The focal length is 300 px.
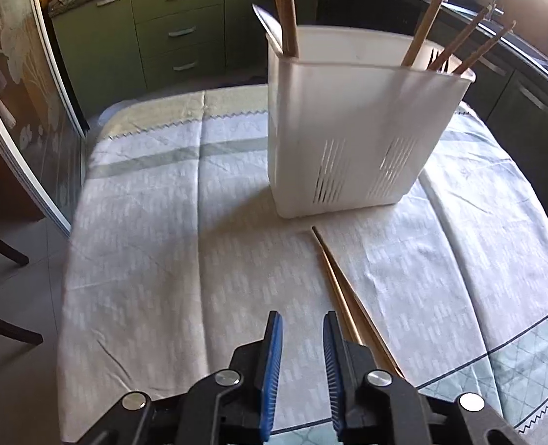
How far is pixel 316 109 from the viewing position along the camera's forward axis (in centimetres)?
17.5

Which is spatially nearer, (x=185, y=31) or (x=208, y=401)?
(x=208, y=401)

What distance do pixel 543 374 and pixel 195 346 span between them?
0.340 meters

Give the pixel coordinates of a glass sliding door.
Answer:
(10, 49)

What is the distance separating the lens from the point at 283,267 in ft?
0.827

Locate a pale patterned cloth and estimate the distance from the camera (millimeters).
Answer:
(167, 231), 270 millimeters

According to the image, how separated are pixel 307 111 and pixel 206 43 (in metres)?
1.625

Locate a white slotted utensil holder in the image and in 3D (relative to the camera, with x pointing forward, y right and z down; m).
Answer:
(353, 123), at (0.189, 0.052, -0.067)

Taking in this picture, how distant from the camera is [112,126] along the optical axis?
362mm

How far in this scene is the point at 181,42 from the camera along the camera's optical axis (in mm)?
1363

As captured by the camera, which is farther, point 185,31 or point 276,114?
point 185,31

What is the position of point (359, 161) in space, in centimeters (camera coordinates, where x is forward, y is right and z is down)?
(22.6, 6.6, -4.8)

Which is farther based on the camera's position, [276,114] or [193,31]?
[193,31]

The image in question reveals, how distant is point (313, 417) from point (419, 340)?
0.108 m

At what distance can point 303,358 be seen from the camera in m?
0.209

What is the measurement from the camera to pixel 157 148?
1.100 feet

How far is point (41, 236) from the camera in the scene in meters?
1.084

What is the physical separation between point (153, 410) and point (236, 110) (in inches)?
14.56

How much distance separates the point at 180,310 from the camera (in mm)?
228

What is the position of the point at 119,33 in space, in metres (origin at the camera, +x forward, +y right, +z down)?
(1.144, -0.789, -0.953)
